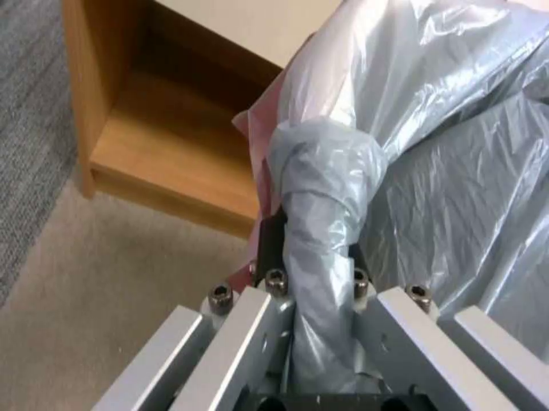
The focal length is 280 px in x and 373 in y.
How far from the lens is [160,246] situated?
462 mm

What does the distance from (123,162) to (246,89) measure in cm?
30.2

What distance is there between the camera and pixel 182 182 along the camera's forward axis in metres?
0.454

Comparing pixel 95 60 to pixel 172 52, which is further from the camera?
pixel 172 52

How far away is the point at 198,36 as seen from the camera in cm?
60.6

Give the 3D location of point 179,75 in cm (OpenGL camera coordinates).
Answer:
(-19.0, 19.6, -56.5)

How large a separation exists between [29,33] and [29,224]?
33.9 cm

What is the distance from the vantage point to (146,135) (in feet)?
1.534

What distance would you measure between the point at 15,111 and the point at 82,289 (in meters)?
0.275

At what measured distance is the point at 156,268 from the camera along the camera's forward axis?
1.458ft

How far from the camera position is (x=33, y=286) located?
37.0cm

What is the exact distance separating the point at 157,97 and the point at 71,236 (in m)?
0.225

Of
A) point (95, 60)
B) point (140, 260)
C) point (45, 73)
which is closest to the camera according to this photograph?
point (95, 60)

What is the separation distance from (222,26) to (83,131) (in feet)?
0.764

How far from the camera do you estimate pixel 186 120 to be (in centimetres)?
52.0

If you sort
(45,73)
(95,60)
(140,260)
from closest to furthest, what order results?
(95,60) < (140,260) < (45,73)

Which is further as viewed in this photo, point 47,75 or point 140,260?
point 47,75

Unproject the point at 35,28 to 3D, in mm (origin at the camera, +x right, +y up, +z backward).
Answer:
(-479, 267, -563)

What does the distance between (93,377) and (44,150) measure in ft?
0.961

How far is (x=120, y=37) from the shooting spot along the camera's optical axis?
1.404 ft

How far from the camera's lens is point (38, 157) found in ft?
1.470

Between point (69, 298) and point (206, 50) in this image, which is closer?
point (69, 298)

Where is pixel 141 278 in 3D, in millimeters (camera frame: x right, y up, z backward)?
(-202, -84, -427)
